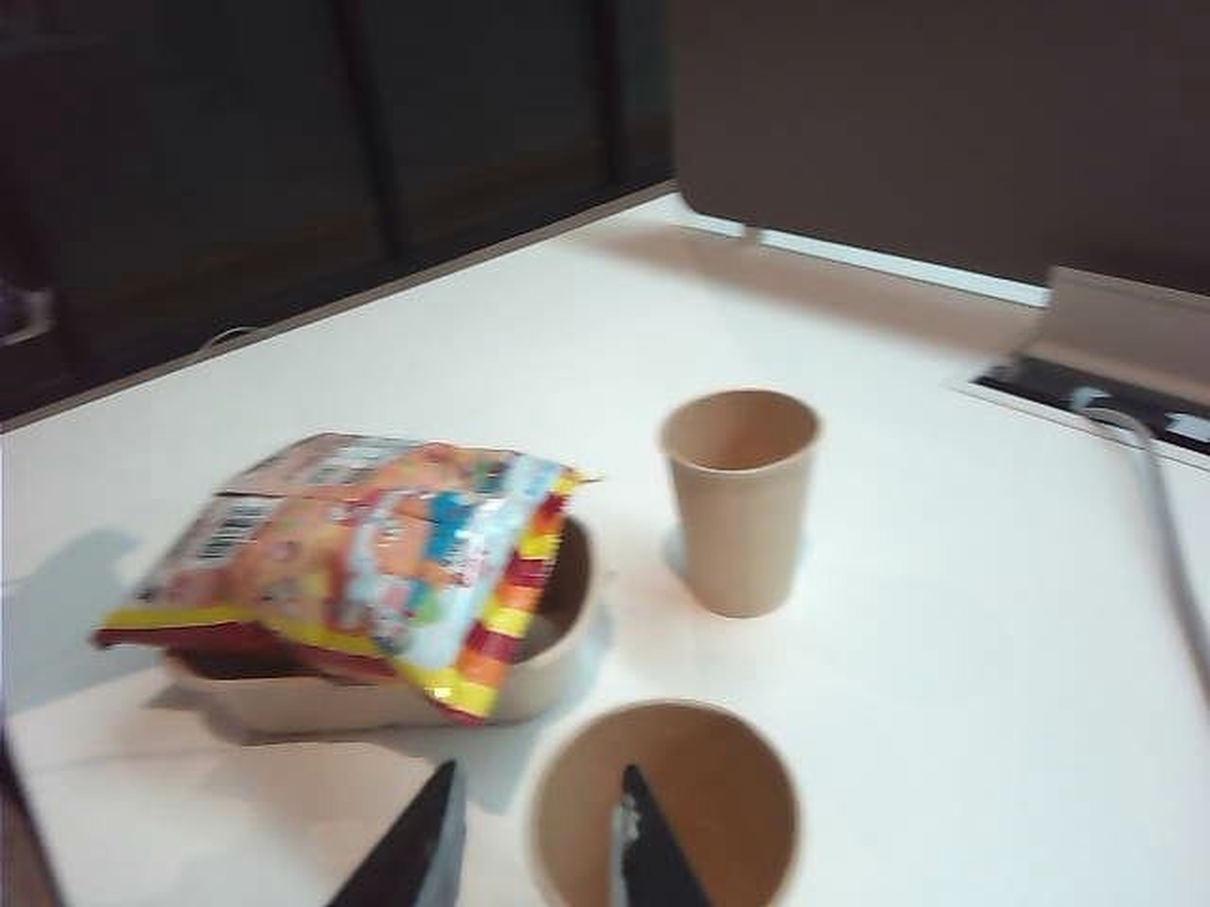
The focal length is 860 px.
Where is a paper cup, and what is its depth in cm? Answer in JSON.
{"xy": [738, 444], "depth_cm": 42.4}
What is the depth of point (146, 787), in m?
0.367
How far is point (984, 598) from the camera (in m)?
0.416
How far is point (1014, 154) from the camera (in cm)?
62.6
